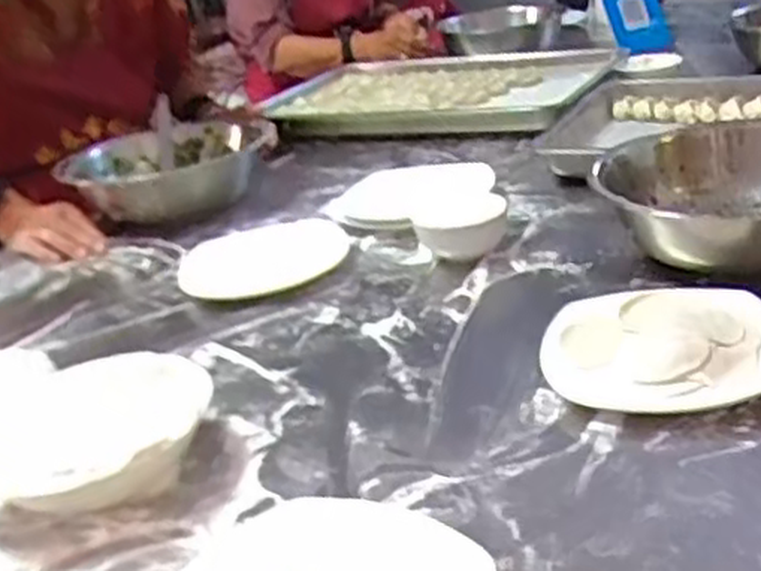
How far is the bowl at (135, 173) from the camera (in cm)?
126.1
